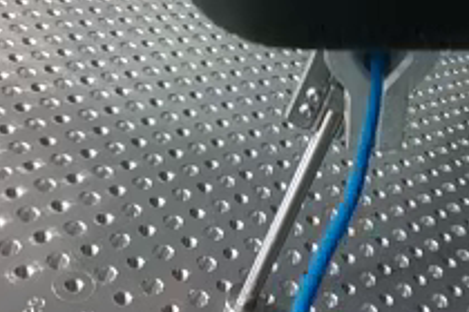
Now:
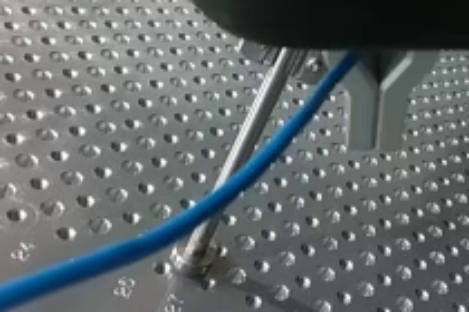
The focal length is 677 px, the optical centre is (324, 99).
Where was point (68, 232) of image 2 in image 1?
[124, 296]
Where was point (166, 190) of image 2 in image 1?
[208, 241]
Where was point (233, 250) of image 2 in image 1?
[279, 297]
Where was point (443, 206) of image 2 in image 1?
[467, 227]
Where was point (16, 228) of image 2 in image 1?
[76, 298]
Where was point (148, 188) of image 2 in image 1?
[191, 241]
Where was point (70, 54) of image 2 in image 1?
[97, 110]
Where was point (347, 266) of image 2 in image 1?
[387, 300]
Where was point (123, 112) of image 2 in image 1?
[157, 165]
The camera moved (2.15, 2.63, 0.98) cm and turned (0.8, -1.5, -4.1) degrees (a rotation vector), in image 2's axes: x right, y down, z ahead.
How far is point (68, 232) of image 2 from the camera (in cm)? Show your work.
Same point in image 1: (124, 296)
Lens distortion: small
Without the rotation = (124, 296) rotated by (-0.8, 1.5, 4.1) degrees = (129, 291)
Parallax in x = 129 - 68 = 61 px
Pixels from centre = 129 - 324 = -195 px
Depth = (focal length * move right - pixels from centre * move ahead) / parallax = (677 * 2.15 - (-195) * 0.98) / 61 = (1455.55 - (-191.1)) / 61 = 1646.65 / 61 = 27.0 cm
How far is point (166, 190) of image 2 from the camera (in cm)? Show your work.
Same point in image 1: (208, 241)
Lens distortion: small
Without the rotation = (208, 241) rotated by (-0.8, 1.5, 4.1) degrees = (216, 242)
Parallax in y = 242 - 190 = 52 px
Pixels from centre = 242 - 99 = 143 px
Depth = (focal length * move down - pixels from centre * move ahead) / parallax = (677 * 2.63 - 143 * 0.98) / 52 = (1780.51 - 140.14) / 52 = 1640.37 / 52 = 31.5 cm
